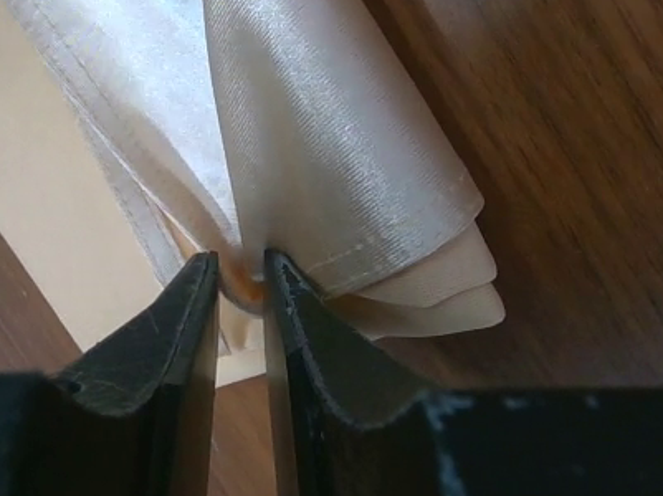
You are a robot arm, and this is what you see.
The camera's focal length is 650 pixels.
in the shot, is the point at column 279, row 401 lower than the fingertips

Yes.

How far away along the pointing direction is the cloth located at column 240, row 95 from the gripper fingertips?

0.012 m.

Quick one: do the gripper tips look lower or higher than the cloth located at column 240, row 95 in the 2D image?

Lower.

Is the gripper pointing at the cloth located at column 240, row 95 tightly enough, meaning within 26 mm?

No.

